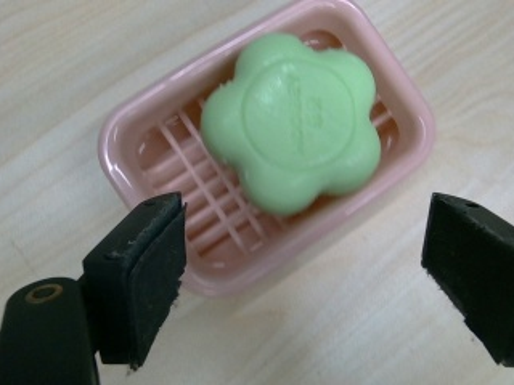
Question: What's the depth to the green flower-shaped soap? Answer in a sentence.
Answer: In camera coordinates, the green flower-shaped soap has a depth of 116 mm.

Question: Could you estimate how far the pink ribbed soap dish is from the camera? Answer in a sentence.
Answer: The estimated depth of the pink ribbed soap dish from the camera is 145 mm.

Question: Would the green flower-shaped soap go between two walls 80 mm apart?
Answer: yes

